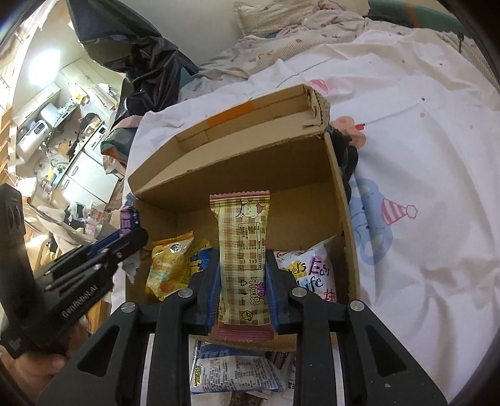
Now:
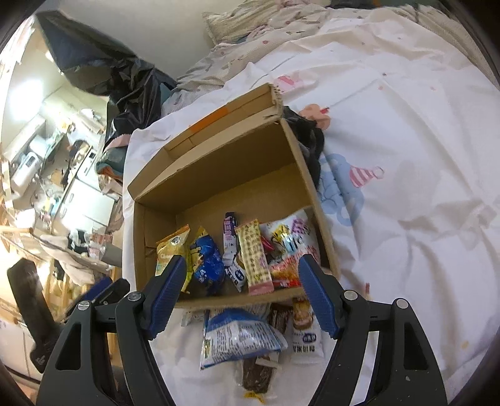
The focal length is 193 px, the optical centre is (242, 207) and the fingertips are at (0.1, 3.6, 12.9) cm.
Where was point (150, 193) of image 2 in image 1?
[152, 190]
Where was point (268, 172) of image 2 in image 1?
[290, 188]
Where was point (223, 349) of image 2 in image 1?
[216, 382]
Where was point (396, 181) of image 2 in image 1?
[426, 224]
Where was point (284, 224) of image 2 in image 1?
[300, 260]
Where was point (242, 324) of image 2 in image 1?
[240, 360]
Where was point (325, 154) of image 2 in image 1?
[356, 176]
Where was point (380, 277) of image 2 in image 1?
[393, 323]
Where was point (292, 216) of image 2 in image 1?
[310, 251]
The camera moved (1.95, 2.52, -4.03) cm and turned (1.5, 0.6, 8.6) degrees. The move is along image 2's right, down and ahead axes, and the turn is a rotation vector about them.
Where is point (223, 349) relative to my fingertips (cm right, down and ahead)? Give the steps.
Same point in image 1: (216, 382)
Lens distortion: too large to triangulate
Depth by eye ≈ 16.9 cm
Right of the camera ≈ -2.0 cm
Down from the camera ≈ 15.6 cm
From the fingertips = (right, down, depth) - fingertips = (-2.0, 15.6, 16.9) - (0.1, 3.6, 12.9) = (-2.1, 12.0, 4.0) cm
Between the fingers? no
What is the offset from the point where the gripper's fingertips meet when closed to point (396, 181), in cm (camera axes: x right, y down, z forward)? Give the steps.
Same point in image 1: (426, 224)
Lens distortion: too large to triangulate
Depth by eye ≈ 19.0 cm
Right of the camera ≈ 20.2 cm
Down from the camera ≈ -3.4 cm
From the fingertips = (right, down, depth) - fingertips = (20.2, -3.4, 19.0) - (0.1, 3.6, 12.9) = (20.1, -7.0, 6.1) cm
Between the fingers? no
